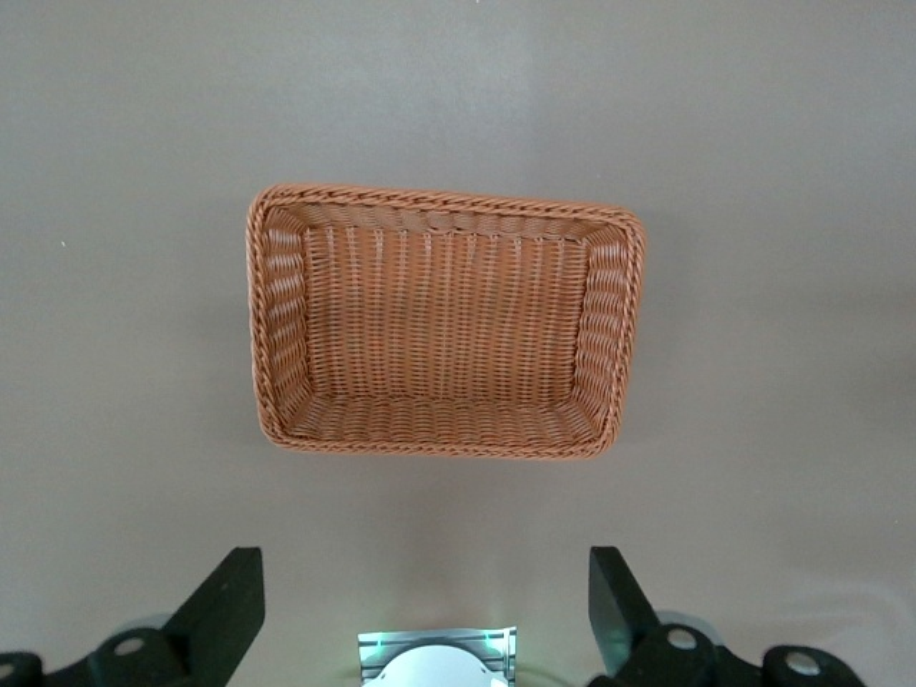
In gripper coordinates, the vertical delta from the gripper's pointing axis to the brown basket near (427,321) is 6 cm up.
In camera coordinates, the brown basket has a depth of 55 cm.
